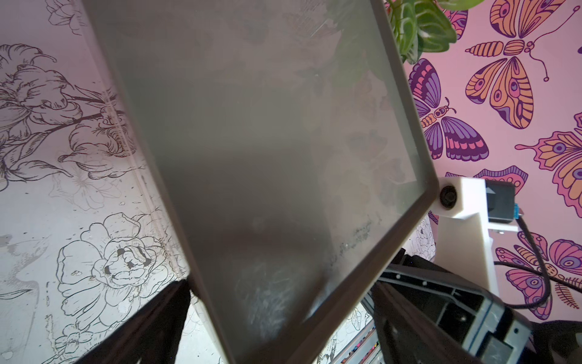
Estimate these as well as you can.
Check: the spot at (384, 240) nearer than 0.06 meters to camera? no
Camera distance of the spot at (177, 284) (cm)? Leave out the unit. 8.8
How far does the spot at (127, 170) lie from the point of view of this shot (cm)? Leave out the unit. 23.5
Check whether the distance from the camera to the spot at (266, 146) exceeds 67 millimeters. yes
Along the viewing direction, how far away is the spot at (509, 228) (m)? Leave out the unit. 0.147
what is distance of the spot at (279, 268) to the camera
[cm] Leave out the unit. 8.8
